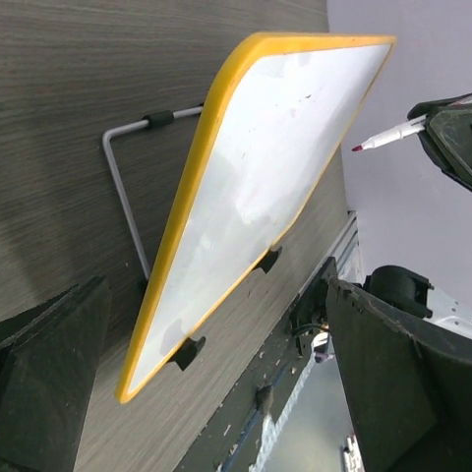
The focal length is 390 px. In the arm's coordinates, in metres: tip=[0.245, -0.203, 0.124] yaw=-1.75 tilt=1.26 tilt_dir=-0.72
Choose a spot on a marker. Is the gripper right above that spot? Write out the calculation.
Marker: at (400, 133)
Spot straight below the gripper: (164, 283)
Offset right in the picture ≈ 0.164 m
Offset up in the picture ≈ 0.101 m
Picture right, in the arm's axes = (cos(yaw), sin(yaw)) = (cos(-1.75), sin(-1.75)) = (-0.178, -0.984)
Picture up, in the arm's axes = (-sin(yaw), cos(yaw)) = (0.984, -0.178)
Move = offset right · picture right + offset up · picture up = 0.164 · (-0.178, -0.984) + 0.101 · (0.984, -0.178) = (0.070, -0.179) m
Target = tip + move = (0.245, -0.203) + (0.070, -0.179) = (0.315, -0.382) m
Distance to move = √(0.070² + (-0.179)²) = 0.192 m
Lined up (within 0.02 m)? 0.192 ≥ 0.02, so no
